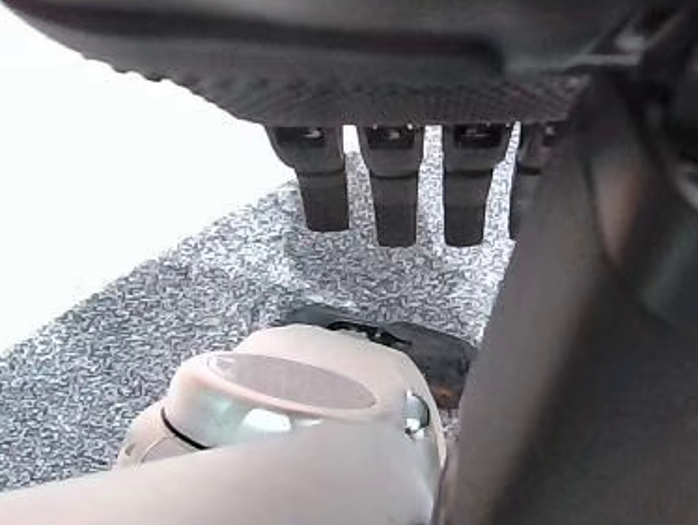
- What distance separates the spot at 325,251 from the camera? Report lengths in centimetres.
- It's 50.8 cm away.
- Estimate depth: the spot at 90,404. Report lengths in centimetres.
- 49.8 cm.
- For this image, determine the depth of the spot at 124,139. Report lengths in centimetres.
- Approximately 51.6 cm.
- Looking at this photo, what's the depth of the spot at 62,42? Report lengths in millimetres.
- The camera is 66 mm from the spot at 62,42.
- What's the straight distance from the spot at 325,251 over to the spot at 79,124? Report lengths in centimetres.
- That's roughly 23.4 cm.
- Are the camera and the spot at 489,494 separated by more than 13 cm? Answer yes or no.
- No
